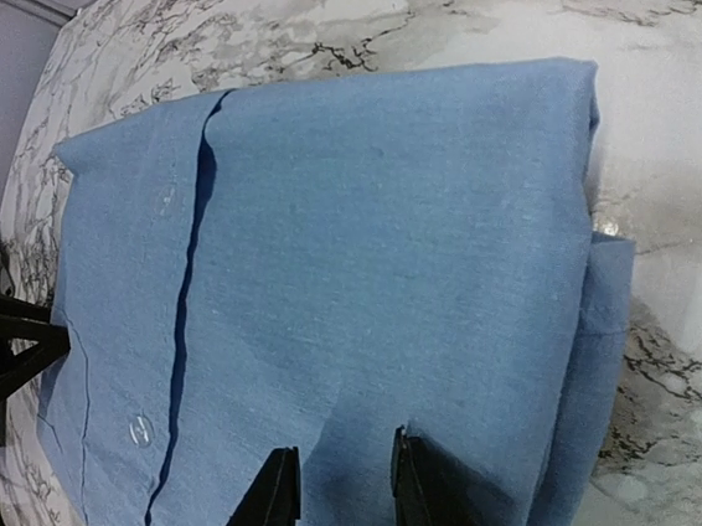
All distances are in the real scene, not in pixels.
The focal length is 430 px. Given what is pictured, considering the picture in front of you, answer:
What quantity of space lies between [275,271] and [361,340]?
35 mm

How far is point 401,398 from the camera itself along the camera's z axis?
0.325 feet

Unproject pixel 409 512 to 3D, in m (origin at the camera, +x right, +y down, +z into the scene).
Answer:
(0.012, 0.051, 0.077)

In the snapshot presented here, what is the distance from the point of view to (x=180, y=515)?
5.71 inches

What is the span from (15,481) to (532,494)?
0.521m

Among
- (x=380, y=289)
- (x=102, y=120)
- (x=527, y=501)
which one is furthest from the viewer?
(x=102, y=120)

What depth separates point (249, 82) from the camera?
180 millimetres

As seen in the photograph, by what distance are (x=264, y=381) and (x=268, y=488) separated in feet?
0.164

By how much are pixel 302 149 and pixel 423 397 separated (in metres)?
0.076

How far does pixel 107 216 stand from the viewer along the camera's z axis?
0.190 meters

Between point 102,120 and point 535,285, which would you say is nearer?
point 535,285

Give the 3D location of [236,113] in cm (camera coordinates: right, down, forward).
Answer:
(-3.9, -5.1, 13.7)

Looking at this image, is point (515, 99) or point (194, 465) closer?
point (515, 99)

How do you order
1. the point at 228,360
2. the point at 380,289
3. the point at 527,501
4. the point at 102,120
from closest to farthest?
the point at 527,501, the point at 380,289, the point at 228,360, the point at 102,120

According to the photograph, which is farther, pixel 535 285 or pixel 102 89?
pixel 102 89

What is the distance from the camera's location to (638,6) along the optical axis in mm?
93

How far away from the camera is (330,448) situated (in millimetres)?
108

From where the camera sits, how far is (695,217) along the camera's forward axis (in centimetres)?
8.3

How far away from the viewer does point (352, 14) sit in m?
0.153

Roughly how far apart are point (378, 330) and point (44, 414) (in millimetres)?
254

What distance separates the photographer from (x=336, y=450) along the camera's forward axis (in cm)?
10.7

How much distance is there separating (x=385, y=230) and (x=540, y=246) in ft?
0.130

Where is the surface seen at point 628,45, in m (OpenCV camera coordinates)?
(0.082, -0.062, 0.095)
